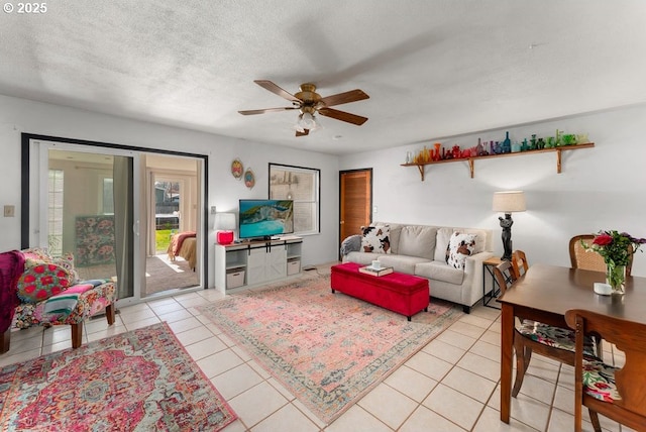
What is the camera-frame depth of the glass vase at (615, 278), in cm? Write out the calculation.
Edge pixels: (616, 265), (615, 293)
Physical size parallel to the image plane ≈ 17.9 cm
Apparent size = √((616 − 615)² + (293 − 265)²) = 28 px
Focal length ≈ 270 px
Depth = focal length × physical size ÷ apparent size = 270 × 17.9 ÷ 28 = 172.6 cm
